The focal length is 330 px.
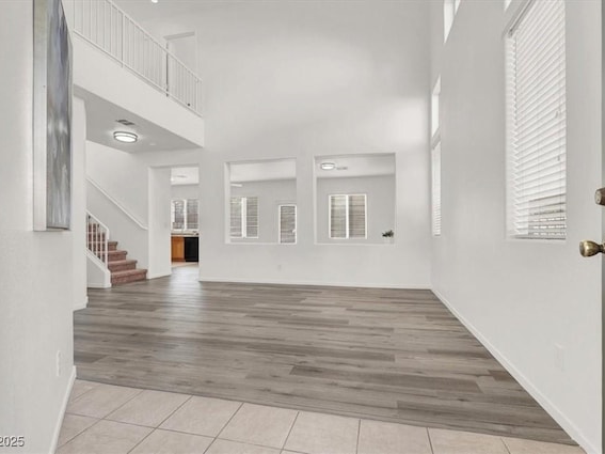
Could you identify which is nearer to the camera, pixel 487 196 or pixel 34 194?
pixel 34 194

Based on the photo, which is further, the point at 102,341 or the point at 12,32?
the point at 102,341

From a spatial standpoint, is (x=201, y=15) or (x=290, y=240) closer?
(x=201, y=15)

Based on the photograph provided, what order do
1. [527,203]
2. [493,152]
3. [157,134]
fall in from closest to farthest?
1. [527,203]
2. [493,152]
3. [157,134]

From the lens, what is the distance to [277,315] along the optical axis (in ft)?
12.4

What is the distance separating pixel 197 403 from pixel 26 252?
121 centimetres

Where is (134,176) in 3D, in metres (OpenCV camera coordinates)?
(-3.48, -1.04, 6.87)

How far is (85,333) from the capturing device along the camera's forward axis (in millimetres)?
3152

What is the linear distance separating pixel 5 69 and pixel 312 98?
17.4 ft

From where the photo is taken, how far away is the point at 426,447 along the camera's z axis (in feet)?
4.88

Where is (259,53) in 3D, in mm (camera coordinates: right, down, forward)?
(-795, -3225, 6151)

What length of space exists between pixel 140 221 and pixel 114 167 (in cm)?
132

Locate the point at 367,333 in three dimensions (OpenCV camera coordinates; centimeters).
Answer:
(61, 100, 309)

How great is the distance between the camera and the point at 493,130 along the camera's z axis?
96.3 inches

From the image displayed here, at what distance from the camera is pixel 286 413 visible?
175cm

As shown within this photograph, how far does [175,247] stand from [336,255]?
765 centimetres

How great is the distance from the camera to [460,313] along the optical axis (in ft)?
11.4

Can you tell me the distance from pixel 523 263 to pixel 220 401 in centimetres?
199

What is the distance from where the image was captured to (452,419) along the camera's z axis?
1690 millimetres

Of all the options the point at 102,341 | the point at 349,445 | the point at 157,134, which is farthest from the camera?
the point at 157,134

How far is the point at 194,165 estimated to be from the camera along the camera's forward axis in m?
6.45

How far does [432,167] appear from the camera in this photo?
520 centimetres

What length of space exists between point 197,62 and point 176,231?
23.8 feet
